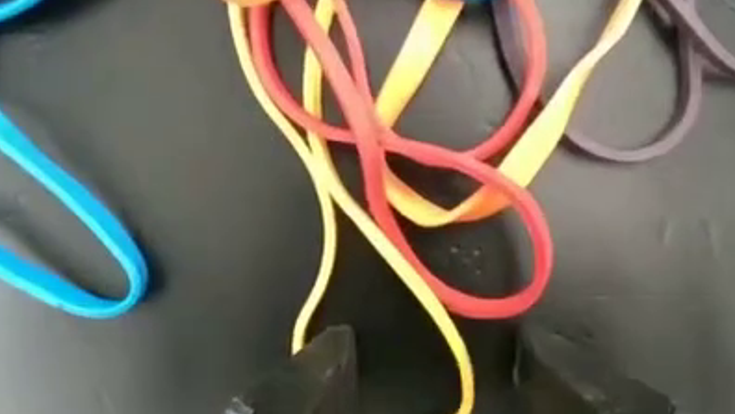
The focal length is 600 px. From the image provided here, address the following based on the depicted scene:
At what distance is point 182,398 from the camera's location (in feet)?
0.354

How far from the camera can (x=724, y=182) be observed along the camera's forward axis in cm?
10.0

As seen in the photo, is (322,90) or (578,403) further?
(322,90)

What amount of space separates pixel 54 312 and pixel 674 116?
0.375ft

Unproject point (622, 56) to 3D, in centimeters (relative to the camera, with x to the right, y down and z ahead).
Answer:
(4.3, -2.5, 10.1)

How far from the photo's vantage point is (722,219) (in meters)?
0.100

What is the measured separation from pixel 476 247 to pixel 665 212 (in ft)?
0.107

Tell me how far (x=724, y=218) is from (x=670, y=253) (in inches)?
0.42

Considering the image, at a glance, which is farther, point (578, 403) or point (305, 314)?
point (305, 314)

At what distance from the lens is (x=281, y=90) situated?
101 mm

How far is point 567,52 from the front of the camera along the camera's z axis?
0.329 ft

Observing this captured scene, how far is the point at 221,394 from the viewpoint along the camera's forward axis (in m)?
0.107

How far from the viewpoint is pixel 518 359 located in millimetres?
102

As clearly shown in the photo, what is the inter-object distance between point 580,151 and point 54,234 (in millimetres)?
94

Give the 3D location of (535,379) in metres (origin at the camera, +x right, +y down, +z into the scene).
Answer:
(0.028, 0.029, 0.098)

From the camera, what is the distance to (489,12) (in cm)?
10.3
